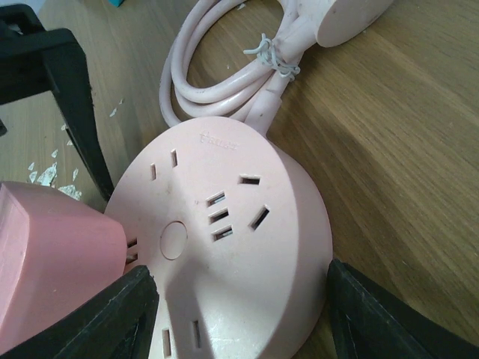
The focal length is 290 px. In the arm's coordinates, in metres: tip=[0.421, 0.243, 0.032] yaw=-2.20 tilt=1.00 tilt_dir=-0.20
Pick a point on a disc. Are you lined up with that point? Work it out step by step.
Disc: pixel (224, 247)
Where the gripper would land if lowered vertically: (242, 281)
Gap right in the picture ≈ 0.001 m
Gap up in the picture ≈ 0.009 m
Picture right, in the arm's axes = (cos(yaw), sin(yaw)) = (cos(-2.20), sin(-2.20)) = (-0.589, -0.808)
Picture up, in the arm's axes = (-sin(yaw), cos(yaw)) = (0.808, -0.589)
Move = gap right · picture right + gap up · picture up = 0.001 · (-0.589, -0.808) + 0.009 · (0.808, -0.589) = (0.007, -0.006) m
New position = tip + move = (0.421, 0.243) + (0.007, -0.006) = (0.428, 0.237) m
Length of the move = √(0.007² + (-0.006)²) = 0.009 m
Lined up (within 0.02 m)? 0.009 < 0.02, so yes
